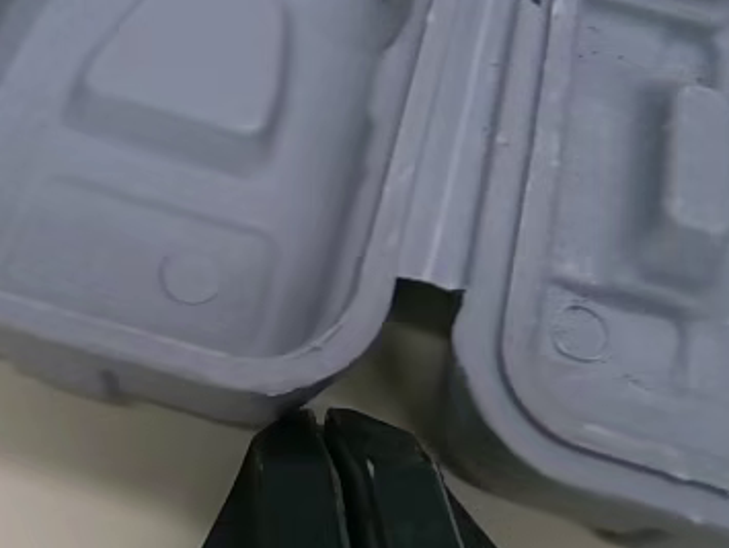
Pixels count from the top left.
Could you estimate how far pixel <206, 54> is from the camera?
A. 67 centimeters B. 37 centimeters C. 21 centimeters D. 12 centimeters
D.
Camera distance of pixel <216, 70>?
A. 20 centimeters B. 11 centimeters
B.
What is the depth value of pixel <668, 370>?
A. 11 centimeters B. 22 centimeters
A.
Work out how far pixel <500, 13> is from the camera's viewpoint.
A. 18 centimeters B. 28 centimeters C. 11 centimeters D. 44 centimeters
C.
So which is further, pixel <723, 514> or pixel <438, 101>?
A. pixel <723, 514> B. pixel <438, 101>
B.
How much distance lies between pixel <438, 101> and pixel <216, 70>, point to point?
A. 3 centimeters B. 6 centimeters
A.
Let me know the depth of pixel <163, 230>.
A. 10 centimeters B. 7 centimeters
A.
